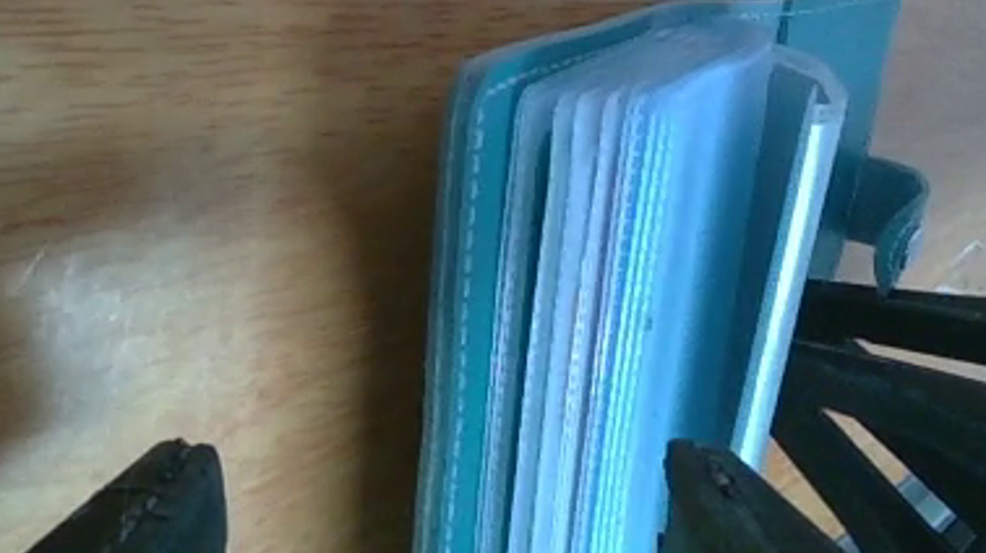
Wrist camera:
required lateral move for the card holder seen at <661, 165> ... right
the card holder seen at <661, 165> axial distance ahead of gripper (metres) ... 0.033
